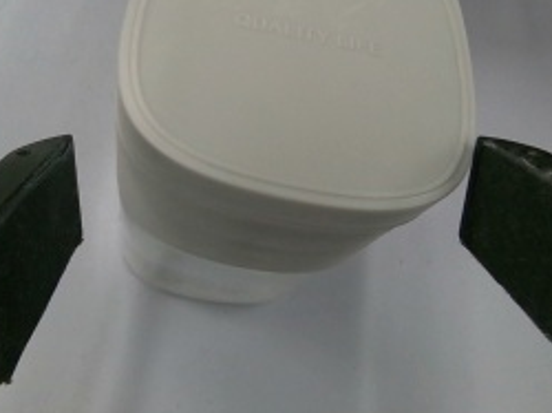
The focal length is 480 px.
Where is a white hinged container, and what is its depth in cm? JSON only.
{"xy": [296, 82], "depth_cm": 9.8}
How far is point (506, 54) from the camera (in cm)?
27.3
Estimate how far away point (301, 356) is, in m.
0.182
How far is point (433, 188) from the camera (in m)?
0.095
